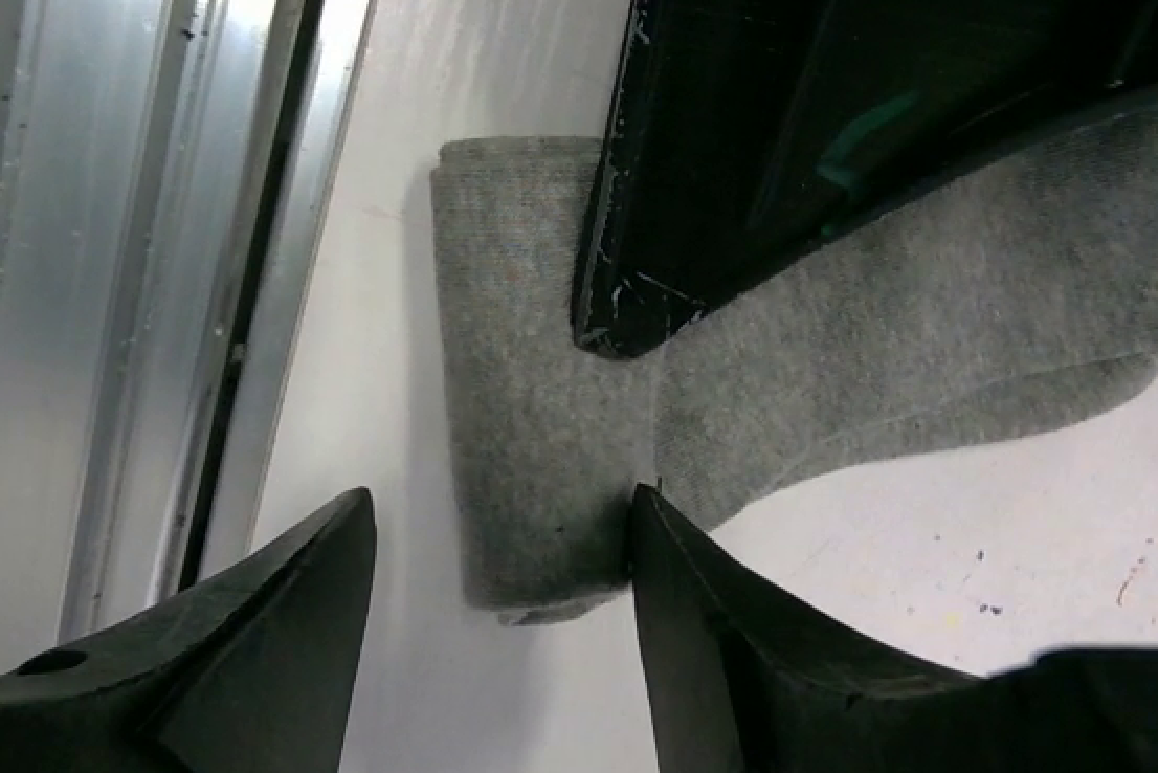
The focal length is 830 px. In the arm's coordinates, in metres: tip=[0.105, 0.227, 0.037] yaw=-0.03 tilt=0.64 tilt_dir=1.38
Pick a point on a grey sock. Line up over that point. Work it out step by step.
Grey sock: at (1006, 306)
Spot straight below the gripper: (493, 483)
Error right in the image ≈ 0.114 m
Error up in the image ≈ 0.031 m
Image right, in the arm's axes = (cos(yaw), sin(yaw)) = (cos(-0.03), sin(-0.03)) = (1.000, -0.030)
Image up, in the arm's axes = (-sin(yaw), cos(yaw)) = (0.030, 1.000)
Move = error right × image right + error up × image up = 0.114 × (1.000, -0.030) + 0.031 × (0.030, 1.000) = (0.115, 0.028) m
Target = tip + move = (0.105, 0.227) + (0.115, 0.028) = (0.220, 0.255) m
Distance to move = √(0.115² + 0.028²) = 0.118 m
Lined up before the move (within 0.02 m)? 0.118 ≥ 0.02, so no
